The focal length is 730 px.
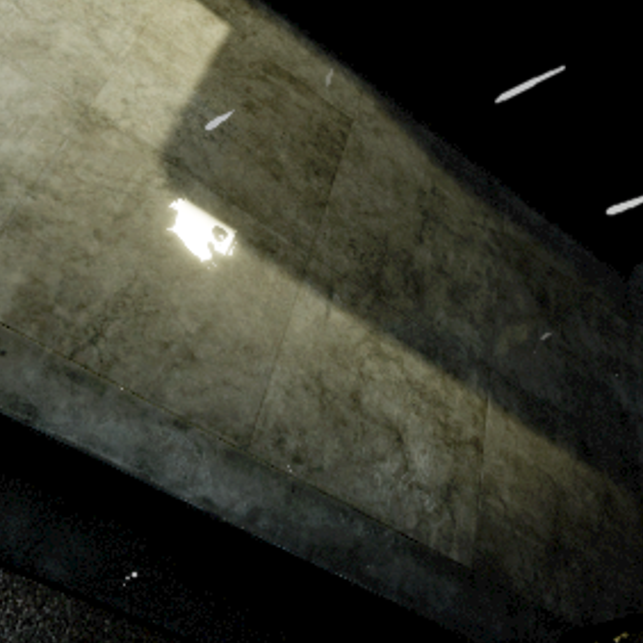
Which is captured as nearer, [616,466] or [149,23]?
[149,23]

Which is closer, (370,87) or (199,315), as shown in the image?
(199,315)

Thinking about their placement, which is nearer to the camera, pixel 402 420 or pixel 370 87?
pixel 402 420

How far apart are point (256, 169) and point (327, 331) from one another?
3.19ft

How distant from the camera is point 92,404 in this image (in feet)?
8.84

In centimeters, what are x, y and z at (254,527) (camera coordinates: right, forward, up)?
(-27, 280, -83)

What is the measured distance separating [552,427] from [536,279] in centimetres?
115

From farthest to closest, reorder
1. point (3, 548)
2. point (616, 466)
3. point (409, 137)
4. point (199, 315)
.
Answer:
point (409, 137) → point (616, 466) → point (199, 315) → point (3, 548)

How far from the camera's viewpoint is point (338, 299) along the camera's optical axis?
379 centimetres

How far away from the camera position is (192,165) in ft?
12.1

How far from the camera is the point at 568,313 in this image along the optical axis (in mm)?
4987

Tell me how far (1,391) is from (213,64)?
2.39m

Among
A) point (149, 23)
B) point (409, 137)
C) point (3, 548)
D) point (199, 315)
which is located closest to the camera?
point (3, 548)

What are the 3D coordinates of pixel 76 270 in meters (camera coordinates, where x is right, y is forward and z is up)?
(-1.00, 3.00, 0.19)

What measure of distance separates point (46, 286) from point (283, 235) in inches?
51.6

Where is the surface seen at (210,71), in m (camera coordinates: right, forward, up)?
(-0.60, 4.15, 1.32)

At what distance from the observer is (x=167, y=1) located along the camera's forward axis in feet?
14.0

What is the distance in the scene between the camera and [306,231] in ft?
12.9

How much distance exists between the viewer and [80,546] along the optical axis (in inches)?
103

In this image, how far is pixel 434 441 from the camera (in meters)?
3.65

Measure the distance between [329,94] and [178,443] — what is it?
8.86 ft

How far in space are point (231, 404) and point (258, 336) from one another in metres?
0.41

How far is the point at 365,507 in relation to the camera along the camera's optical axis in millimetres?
3187
